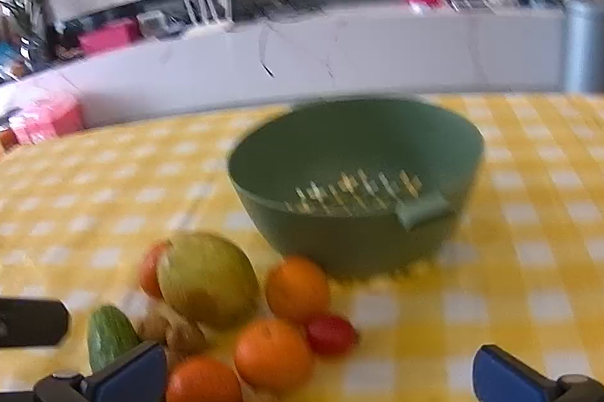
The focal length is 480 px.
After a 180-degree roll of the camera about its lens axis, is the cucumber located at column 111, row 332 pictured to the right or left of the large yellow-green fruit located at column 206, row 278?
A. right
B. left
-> A
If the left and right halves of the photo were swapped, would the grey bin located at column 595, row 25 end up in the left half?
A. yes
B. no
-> A
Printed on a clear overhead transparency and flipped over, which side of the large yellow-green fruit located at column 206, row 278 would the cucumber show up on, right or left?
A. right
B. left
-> A
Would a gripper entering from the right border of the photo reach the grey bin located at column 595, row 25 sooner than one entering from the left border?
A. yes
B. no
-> A
